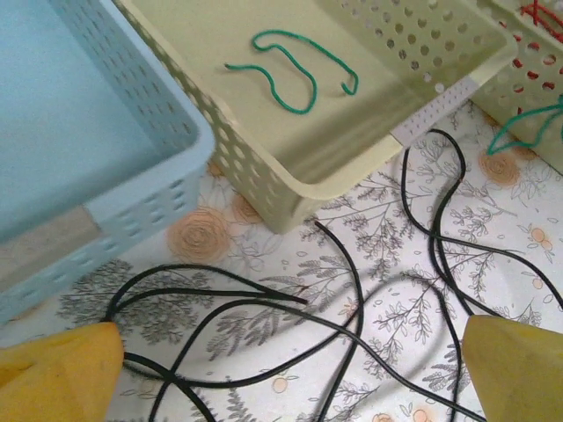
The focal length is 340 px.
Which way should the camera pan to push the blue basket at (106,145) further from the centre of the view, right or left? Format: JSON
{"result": "right"}
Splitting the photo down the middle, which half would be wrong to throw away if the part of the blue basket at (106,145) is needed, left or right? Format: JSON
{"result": "left"}
